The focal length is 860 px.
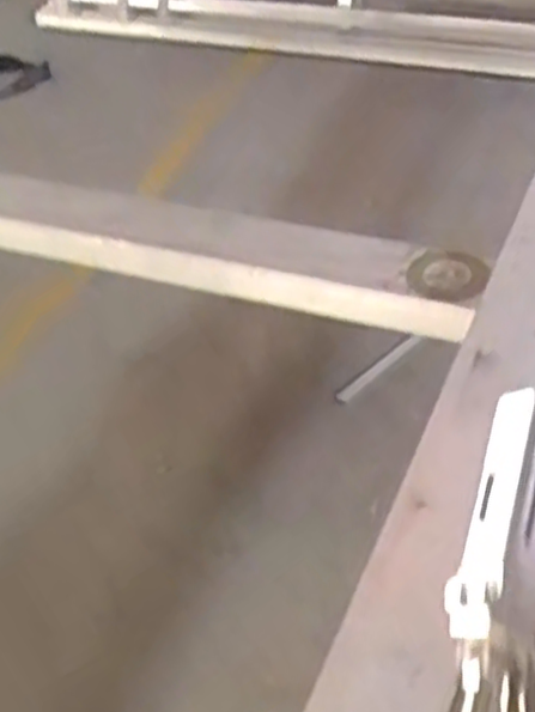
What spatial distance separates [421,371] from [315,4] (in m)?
1.53

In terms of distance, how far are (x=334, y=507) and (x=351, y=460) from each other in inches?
3.85

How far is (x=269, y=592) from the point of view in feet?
4.92

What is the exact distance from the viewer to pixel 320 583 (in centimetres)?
153.0

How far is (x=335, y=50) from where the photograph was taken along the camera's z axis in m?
2.77

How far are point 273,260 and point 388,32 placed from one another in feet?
5.80

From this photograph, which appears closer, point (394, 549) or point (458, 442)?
point (394, 549)

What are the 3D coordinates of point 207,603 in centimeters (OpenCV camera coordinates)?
(-10.4, 42.9, 145.8)

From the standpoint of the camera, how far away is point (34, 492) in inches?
62.28

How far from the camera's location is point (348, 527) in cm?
157.1

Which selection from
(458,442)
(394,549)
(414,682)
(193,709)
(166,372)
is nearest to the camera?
(414,682)

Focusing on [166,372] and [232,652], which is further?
[166,372]

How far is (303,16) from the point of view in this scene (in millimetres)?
2748

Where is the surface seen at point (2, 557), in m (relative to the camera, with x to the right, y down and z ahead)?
(-0.510, 0.388, 1.636)

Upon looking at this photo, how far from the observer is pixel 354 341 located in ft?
5.39

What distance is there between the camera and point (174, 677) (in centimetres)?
141.2

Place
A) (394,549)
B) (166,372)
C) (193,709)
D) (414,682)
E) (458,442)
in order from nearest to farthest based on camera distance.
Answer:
(414,682)
(394,549)
(458,442)
(193,709)
(166,372)

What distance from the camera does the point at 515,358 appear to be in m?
1.06

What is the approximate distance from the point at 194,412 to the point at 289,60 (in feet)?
4.51

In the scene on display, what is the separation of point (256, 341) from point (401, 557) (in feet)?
3.04

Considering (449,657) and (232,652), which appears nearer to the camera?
(449,657)

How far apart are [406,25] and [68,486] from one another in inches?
73.98

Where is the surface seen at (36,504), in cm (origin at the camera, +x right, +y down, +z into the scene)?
(-43.3, 27.9, 160.3)
